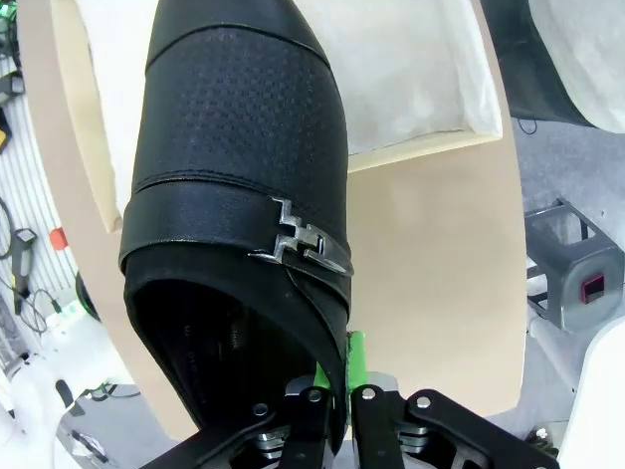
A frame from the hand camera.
> depth from camera for the buckle at pixel (300, 245)
11.2cm
> The point at (467, 205) and the point at (148, 186): which is further from the camera?
The point at (467, 205)
> How far back from the lens is the point at (253, 36)?
12.1cm
